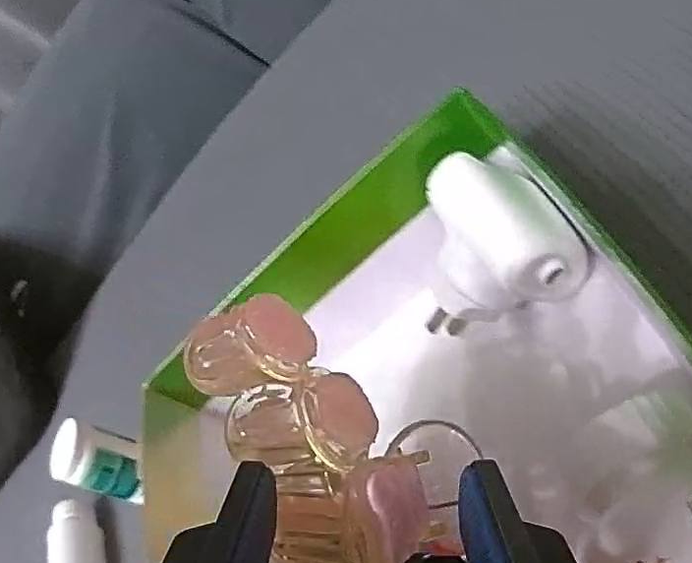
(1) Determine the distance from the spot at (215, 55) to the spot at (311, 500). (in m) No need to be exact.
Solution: 0.58 m
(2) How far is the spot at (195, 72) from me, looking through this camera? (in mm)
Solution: 619 mm
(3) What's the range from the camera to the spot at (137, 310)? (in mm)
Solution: 537 mm
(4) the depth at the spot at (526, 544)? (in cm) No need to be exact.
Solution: 9 cm
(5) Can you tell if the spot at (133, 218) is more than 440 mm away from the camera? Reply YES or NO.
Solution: YES
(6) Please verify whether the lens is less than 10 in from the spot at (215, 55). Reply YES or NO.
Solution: NO
